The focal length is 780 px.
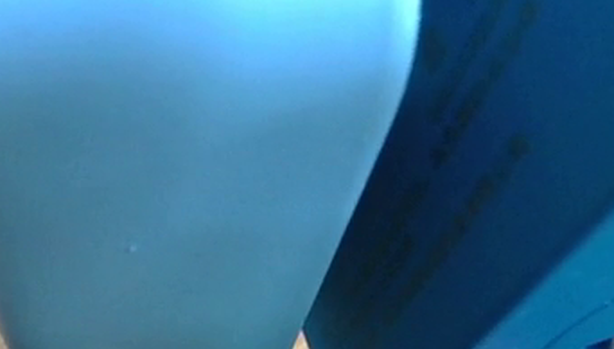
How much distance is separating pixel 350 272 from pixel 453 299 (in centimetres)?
1.4

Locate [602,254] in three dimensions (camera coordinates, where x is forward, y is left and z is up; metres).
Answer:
(0.060, -0.020, -0.006)

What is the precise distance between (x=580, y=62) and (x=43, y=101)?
0.034 meters

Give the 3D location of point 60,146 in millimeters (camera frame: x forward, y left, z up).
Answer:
(45, 15, 2)

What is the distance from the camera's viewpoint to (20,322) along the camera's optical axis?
62 millimetres

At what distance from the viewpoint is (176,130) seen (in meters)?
0.045

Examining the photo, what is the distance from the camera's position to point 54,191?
0.048 meters

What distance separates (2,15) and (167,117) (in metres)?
0.011

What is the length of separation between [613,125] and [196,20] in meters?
0.028

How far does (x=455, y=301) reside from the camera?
0.069m

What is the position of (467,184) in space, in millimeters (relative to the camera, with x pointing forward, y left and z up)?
(65, -12, -1)

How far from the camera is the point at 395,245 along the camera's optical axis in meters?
0.073

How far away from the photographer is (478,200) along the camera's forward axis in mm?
64

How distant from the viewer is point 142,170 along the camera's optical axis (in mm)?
48

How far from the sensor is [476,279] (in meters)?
0.066

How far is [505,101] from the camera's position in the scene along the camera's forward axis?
0.197ft

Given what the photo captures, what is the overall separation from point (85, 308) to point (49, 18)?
29 millimetres
